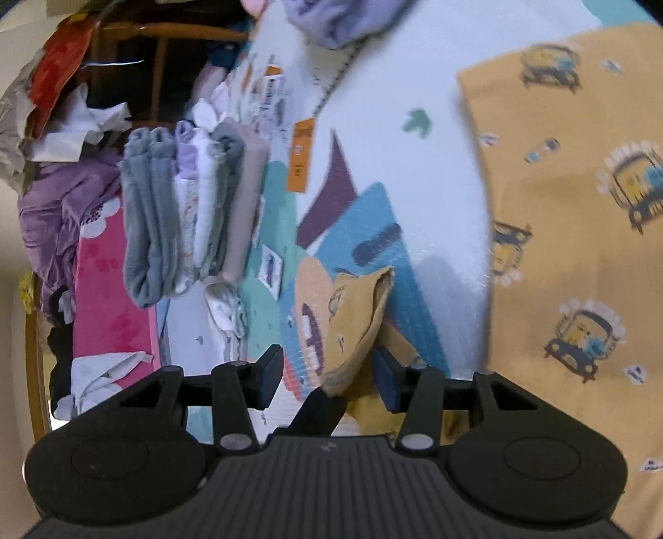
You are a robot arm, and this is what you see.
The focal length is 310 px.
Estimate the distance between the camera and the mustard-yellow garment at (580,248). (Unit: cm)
9.8
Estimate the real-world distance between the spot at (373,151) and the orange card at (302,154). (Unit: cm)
12.8
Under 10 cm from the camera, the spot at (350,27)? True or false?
False.
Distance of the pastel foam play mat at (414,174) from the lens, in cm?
18.9
